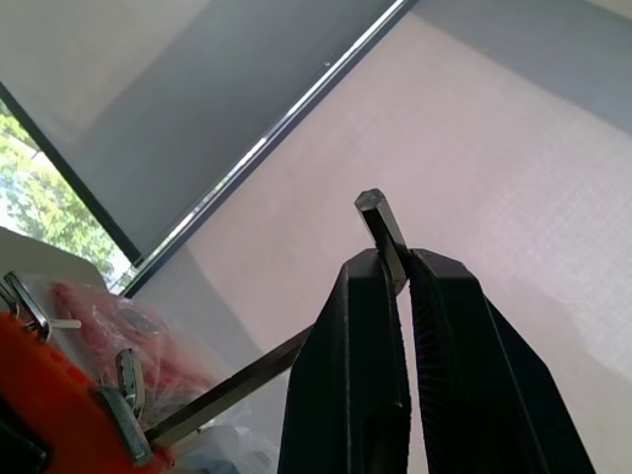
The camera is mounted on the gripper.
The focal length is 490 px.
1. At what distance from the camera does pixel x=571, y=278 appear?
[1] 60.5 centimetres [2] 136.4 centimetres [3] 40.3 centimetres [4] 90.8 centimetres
1
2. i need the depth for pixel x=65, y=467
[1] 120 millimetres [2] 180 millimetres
1
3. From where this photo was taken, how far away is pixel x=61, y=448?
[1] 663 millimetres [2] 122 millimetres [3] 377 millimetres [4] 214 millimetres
2
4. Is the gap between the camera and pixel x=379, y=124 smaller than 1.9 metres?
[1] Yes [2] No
1
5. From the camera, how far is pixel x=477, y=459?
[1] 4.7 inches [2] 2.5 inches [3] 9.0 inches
2
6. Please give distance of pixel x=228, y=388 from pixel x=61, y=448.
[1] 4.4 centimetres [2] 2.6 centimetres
1
